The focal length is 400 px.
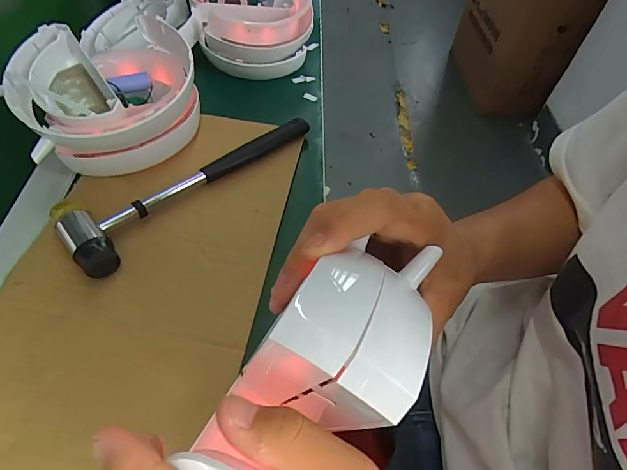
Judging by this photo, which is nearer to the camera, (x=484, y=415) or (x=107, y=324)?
(x=107, y=324)

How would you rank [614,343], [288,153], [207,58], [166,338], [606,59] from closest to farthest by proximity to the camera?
[614,343] → [166,338] → [288,153] → [207,58] → [606,59]

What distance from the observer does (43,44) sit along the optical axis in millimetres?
386

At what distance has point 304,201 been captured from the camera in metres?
0.390

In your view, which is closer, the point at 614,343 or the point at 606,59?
the point at 614,343

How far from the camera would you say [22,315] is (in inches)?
11.67

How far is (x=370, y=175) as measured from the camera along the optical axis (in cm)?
153.0

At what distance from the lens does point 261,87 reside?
51.3 cm

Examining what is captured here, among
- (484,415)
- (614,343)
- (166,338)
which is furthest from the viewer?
(484,415)

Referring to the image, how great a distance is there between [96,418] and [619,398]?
324mm

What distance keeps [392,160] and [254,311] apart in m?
1.291

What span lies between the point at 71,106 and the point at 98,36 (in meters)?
0.218

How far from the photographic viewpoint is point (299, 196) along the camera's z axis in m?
0.395

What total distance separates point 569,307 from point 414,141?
135.5 cm

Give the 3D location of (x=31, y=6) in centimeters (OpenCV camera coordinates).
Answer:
(-62.7, -51.0, 86.1)

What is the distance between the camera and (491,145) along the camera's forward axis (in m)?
1.628

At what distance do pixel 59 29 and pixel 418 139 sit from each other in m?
1.398

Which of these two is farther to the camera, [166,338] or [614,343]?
[166,338]

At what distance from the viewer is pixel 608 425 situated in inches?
9.73

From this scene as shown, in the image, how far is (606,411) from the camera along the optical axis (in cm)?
24.9

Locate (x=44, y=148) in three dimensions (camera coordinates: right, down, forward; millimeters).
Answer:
(-233, -75, 339)

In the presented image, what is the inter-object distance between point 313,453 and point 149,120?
305 mm

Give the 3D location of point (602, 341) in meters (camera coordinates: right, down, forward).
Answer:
(0.183, 0.067, 0.259)
